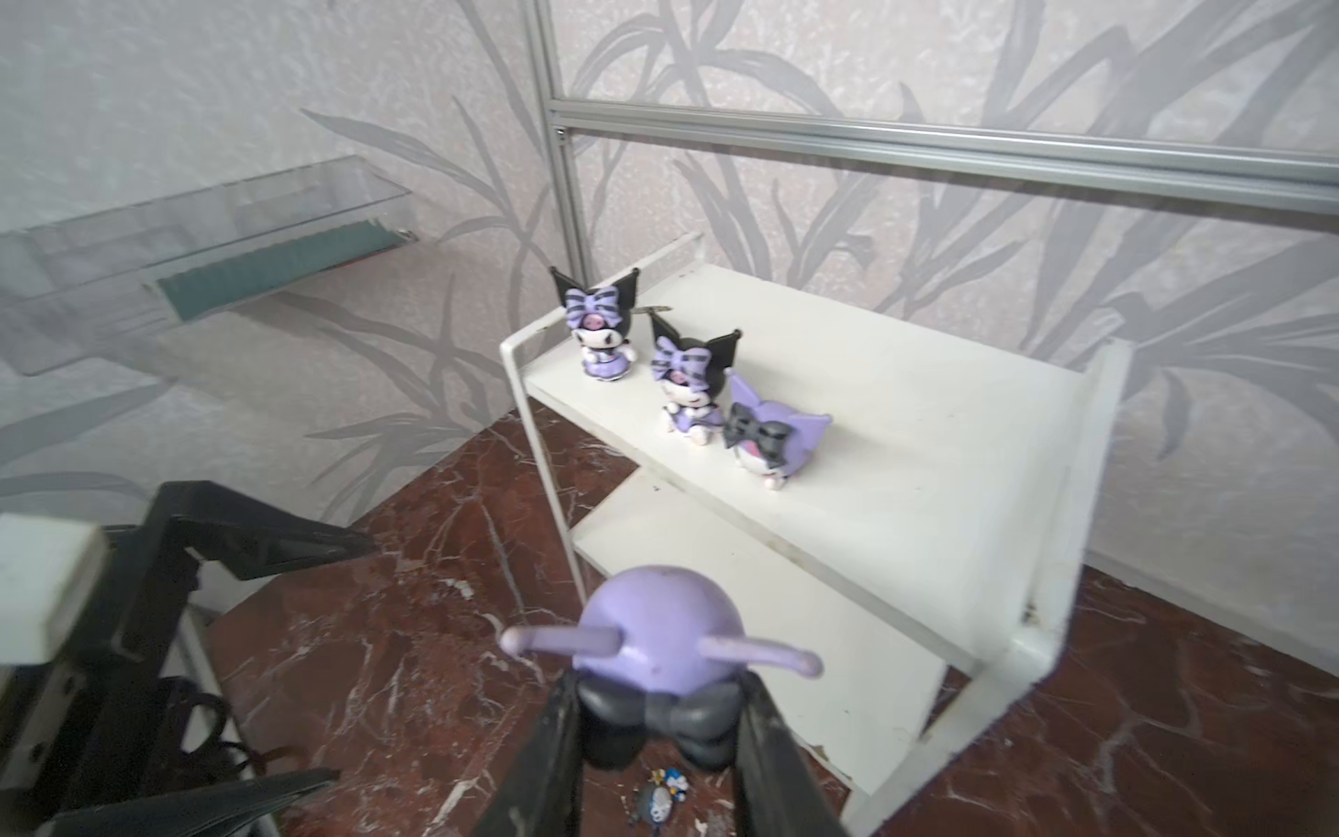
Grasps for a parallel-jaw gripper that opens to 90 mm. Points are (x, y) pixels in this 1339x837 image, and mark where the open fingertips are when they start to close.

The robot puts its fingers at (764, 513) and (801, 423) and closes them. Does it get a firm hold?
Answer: Yes

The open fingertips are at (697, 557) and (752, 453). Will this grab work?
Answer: No

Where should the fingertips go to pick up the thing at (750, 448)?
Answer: [[730, 511], [796, 405]]

